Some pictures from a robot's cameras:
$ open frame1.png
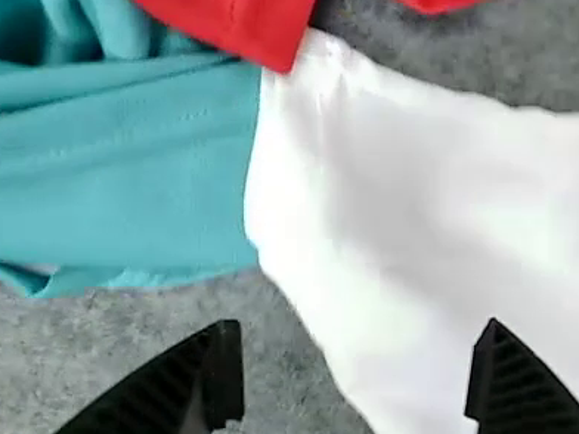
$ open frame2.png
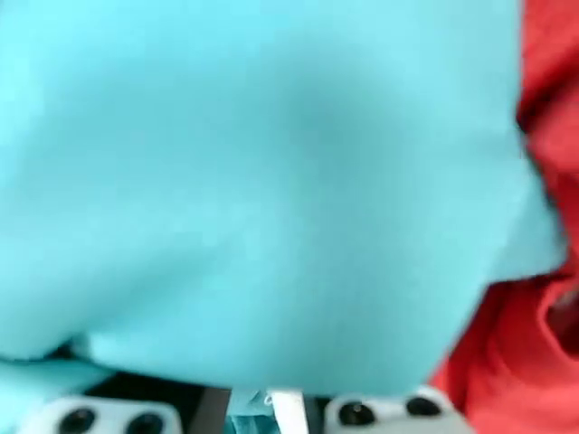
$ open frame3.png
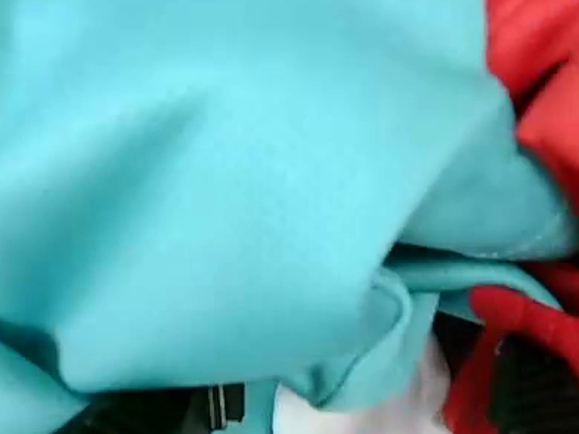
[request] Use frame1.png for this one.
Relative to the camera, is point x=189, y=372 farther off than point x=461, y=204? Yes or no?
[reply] No.
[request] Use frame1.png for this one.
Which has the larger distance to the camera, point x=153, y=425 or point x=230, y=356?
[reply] I think point x=230, y=356.
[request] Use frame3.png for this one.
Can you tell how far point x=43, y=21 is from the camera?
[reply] It's roughly 98 millimeters from the lens.
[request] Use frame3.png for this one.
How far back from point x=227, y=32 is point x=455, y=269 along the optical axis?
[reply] About 28 millimeters further away.
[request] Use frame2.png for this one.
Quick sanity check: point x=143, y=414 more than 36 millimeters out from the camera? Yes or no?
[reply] Yes.
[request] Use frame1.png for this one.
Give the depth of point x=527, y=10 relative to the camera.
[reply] Around 166 millimeters.
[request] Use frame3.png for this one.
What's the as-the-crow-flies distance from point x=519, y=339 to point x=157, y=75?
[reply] Approximately 78 millimeters.
